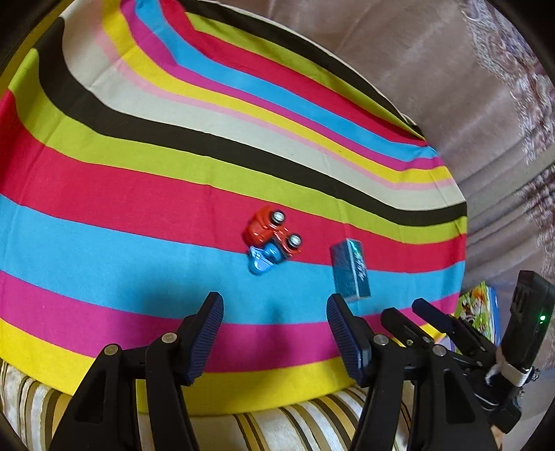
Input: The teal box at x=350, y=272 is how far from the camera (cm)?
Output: 21.9 cm
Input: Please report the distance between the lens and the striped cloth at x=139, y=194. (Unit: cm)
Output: 16.6 cm
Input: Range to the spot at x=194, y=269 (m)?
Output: 0.168 m
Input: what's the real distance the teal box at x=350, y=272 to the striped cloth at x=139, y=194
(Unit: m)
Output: 0.227 m
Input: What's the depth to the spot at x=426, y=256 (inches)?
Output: 15.0 in
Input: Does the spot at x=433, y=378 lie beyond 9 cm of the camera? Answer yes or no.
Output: No
